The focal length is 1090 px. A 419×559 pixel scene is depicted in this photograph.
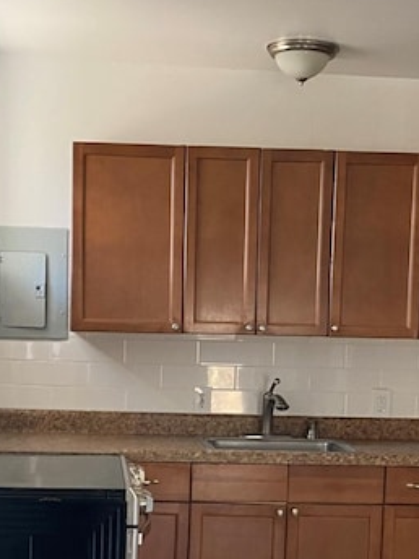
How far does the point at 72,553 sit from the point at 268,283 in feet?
5.18

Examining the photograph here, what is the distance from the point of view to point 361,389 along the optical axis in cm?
465

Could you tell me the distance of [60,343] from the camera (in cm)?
455

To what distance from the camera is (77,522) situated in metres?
3.04

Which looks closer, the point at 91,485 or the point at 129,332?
the point at 91,485

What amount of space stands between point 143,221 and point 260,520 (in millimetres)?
1221

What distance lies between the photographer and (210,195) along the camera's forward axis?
13.9 ft

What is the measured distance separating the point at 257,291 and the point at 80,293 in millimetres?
685

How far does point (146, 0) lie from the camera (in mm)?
3696

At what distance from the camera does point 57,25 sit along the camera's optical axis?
4051 millimetres

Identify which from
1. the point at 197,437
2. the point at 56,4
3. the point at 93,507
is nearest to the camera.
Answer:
the point at 93,507

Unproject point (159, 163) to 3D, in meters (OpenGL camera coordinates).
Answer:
(-0.19, 0.44, -4.25)

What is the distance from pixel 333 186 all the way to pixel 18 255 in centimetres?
131

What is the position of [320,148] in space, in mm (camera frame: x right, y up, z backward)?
(453, 527, -4599)

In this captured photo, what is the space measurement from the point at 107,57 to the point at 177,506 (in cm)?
184

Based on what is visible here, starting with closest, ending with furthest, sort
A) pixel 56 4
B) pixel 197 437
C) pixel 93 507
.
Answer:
pixel 93 507 < pixel 56 4 < pixel 197 437

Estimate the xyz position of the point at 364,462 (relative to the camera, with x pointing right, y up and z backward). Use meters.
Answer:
(0.58, -0.68, -4.03)

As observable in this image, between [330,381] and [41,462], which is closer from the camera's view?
[41,462]

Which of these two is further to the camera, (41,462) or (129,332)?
(129,332)

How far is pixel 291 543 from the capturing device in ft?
13.1

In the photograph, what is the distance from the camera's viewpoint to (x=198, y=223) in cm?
424

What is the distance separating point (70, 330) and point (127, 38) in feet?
3.71

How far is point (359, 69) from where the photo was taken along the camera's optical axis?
457 centimetres
